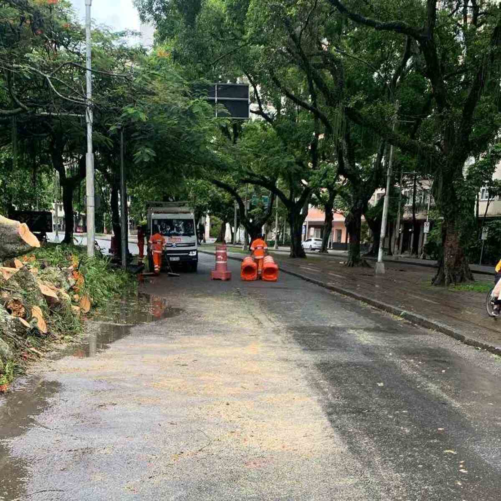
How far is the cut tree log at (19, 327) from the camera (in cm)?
648.8
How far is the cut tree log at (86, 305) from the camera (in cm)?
958.6
